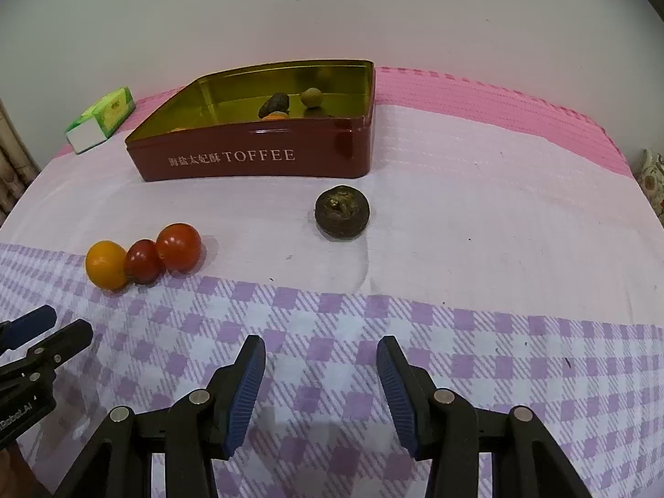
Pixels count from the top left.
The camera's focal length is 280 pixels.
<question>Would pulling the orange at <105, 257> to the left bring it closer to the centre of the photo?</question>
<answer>No</answer>
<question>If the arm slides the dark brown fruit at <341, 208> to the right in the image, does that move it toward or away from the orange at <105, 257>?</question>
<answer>Away from</answer>
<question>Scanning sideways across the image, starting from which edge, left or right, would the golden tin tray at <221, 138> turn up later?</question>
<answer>Right</answer>
